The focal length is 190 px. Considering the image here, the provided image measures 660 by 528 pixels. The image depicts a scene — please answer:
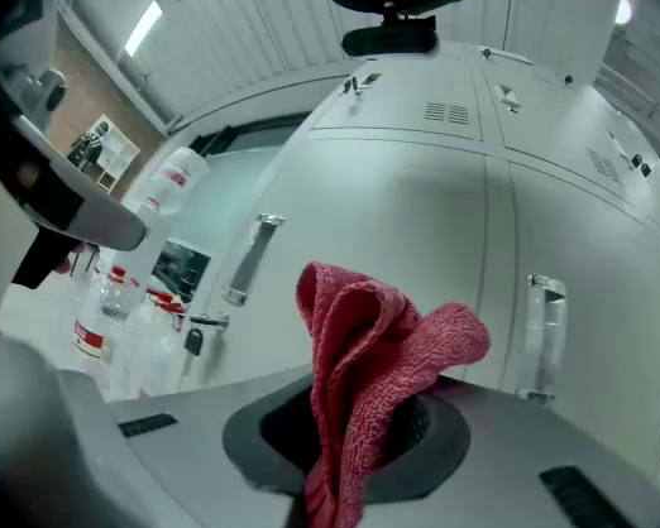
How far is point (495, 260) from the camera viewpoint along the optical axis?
12.2 centimetres

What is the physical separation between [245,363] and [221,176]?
93.03 inches

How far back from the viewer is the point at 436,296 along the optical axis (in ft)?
0.43

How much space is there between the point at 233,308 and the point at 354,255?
0.14 m

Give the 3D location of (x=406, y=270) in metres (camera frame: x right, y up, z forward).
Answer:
(0.062, -0.006, 0.145)

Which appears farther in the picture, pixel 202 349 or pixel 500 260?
pixel 202 349

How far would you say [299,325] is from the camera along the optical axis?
15.8 cm

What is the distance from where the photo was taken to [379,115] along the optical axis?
24.3cm

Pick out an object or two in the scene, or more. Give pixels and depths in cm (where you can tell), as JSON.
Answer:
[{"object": "red cloth", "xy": [372, 365]}, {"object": "white locker doors", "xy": [454, 228], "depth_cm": 14.4}]

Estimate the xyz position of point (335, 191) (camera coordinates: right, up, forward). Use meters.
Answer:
(0.005, 0.080, 0.203)

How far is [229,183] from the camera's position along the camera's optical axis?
1.79m

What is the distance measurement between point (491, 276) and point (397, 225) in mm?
91

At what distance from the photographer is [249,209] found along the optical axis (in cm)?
24.0

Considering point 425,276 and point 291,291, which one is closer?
point 425,276

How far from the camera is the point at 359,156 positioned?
216 mm

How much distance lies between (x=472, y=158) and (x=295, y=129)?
238.7 centimetres

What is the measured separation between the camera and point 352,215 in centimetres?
18.4

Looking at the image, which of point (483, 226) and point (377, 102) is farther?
point (377, 102)
